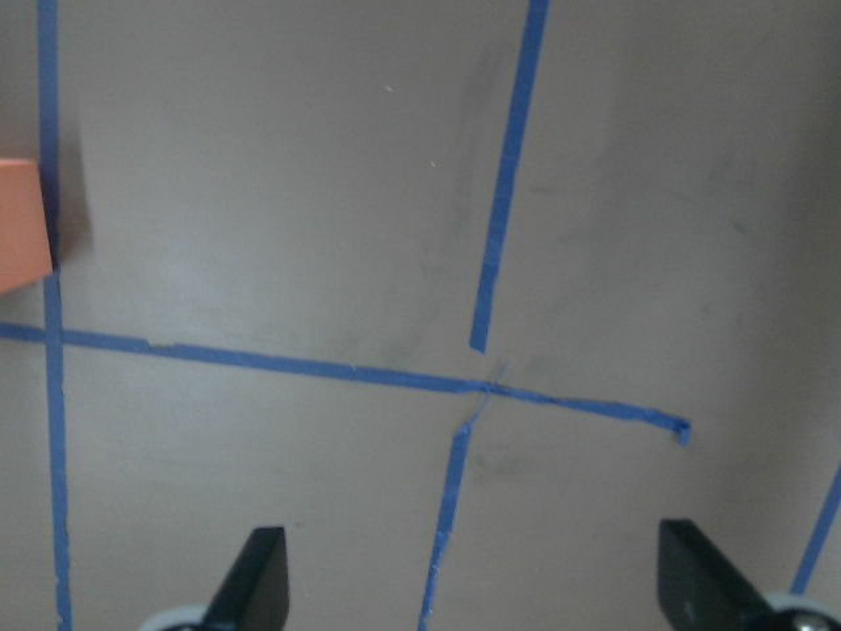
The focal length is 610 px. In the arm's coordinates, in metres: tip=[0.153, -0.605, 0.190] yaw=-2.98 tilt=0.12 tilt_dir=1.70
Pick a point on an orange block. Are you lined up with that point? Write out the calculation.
Orange block: pixel (24, 246)
Spot straight below the gripper: (447, 342)
Gap right in the picture ≈ -0.219 m
Gap up in the picture ≈ 0.064 m
Picture right, in the arm's axes = (cos(yaw), sin(yaw)) = (cos(-2.98), sin(-2.98)) = (-0.987, -0.161)
Picture up, in the arm's axes = (-sin(yaw), cos(yaw)) = (0.161, -0.987)
Move = gap right × picture right + gap up × picture up = -0.219 × (-0.987, -0.161) + 0.064 × (0.161, -0.987) = (0.226, -0.028) m
Target = tip + move = (0.153, -0.605) + (0.226, -0.028) = (0.379, -0.633) m
Length of the move = √(0.226² + (-0.028)²) = 0.228 m
Lined up (within 0.02 m)? 0.228 ≥ 0.02, so no
